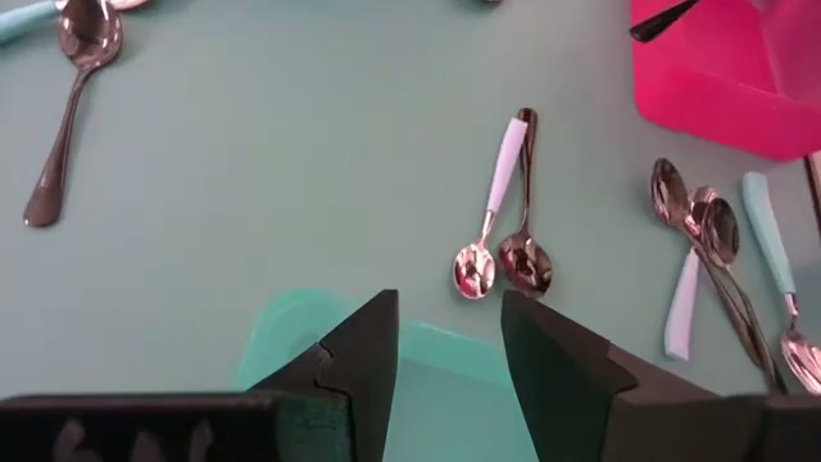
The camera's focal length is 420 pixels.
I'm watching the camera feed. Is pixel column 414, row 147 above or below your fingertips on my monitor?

above

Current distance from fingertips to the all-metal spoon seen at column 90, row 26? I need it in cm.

33.1

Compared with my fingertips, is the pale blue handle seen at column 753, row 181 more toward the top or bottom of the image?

top

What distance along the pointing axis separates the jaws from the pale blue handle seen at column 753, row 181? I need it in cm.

26.0

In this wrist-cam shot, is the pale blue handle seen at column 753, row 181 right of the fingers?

yes

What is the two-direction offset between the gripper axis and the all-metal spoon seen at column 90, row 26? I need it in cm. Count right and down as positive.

-23.2, -9.4

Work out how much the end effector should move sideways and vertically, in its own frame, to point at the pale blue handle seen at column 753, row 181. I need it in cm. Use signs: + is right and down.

28.7, 2.3

